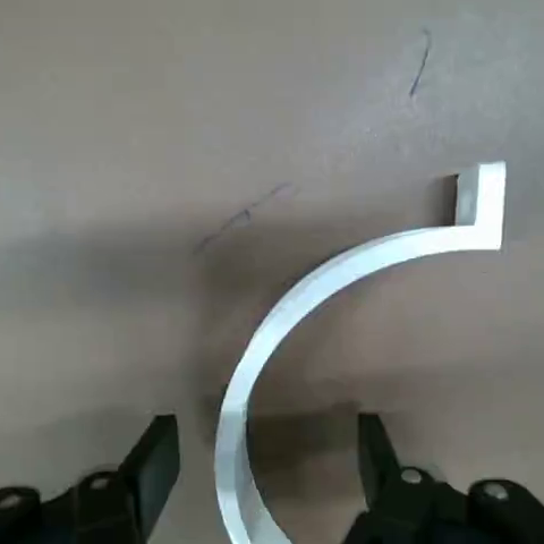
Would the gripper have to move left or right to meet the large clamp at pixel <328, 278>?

right

